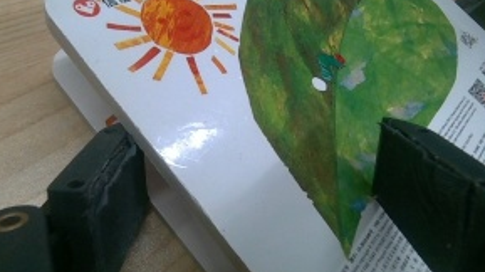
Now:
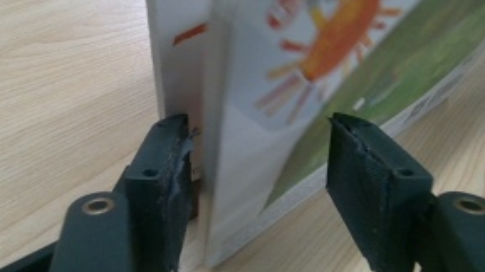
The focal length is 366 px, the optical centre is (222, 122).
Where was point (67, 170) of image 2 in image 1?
out of view
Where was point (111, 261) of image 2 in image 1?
on the gripper
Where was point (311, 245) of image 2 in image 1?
hidden
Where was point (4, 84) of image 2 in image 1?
out of view
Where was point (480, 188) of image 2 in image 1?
hidden
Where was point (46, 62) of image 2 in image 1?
out of view
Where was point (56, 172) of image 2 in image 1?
out of view
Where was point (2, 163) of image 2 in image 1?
out of view
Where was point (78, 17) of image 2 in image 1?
out of view
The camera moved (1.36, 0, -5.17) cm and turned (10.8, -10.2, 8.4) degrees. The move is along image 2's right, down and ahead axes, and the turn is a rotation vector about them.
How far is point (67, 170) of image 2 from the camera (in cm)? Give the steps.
In image 1: out of view, so can't triangulate
Depth by eye ≈ 16.9 cm
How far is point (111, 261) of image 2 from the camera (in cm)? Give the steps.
In image 1: it moves with the camera, so can't triangulate
Depth by eye ≈ 5.6 cm
